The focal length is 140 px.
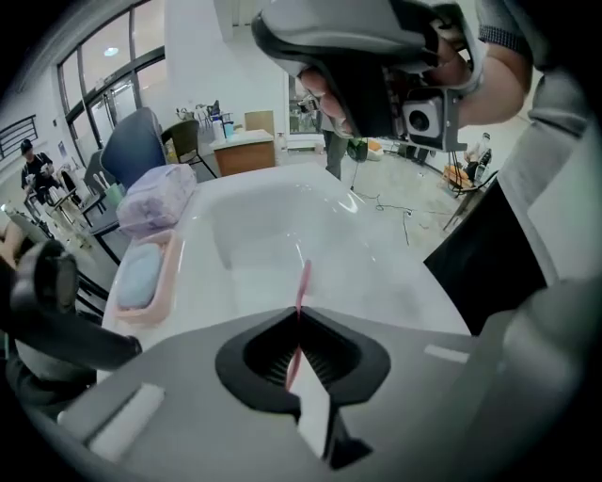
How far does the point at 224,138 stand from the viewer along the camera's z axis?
0.769 meters

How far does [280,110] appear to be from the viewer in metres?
2.466

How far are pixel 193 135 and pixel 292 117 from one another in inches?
116.28

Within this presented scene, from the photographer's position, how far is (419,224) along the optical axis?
4.887ft

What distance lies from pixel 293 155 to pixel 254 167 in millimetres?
2323

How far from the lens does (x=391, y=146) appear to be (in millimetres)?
3441

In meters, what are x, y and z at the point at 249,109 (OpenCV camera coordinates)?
(-1.010, -2.672, 2.268)

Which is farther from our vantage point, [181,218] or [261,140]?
[261,140]

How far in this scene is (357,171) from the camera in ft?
7.971

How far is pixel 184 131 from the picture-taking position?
0.744 m

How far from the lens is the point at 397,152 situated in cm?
366.8

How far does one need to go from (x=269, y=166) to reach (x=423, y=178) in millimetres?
3616

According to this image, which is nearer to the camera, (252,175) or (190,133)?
(252,175)

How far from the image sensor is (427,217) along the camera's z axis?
1.578m

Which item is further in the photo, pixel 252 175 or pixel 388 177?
pixel 388 177

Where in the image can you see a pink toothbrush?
[304,280]

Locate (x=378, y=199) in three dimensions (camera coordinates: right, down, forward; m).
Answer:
(1.151, -0.554, 1.837)

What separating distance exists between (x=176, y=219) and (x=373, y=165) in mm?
3537
